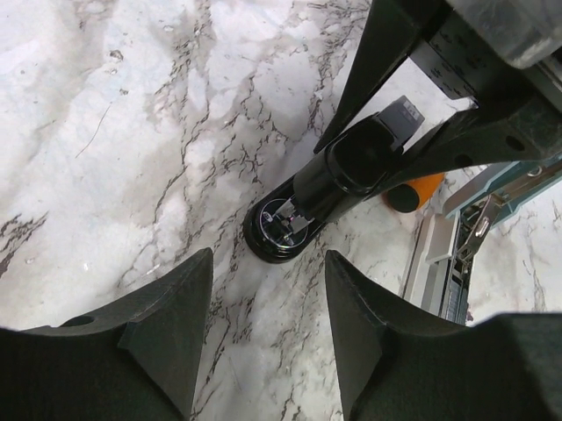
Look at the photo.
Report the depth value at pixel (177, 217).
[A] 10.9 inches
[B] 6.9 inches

[B] 6.9 inches

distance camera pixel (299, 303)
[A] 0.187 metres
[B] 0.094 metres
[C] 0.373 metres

[A] 0.187 metres

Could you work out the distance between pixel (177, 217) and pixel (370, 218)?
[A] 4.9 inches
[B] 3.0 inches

[A] 4.9 inches

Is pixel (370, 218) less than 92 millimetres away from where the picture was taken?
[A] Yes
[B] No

[B] No

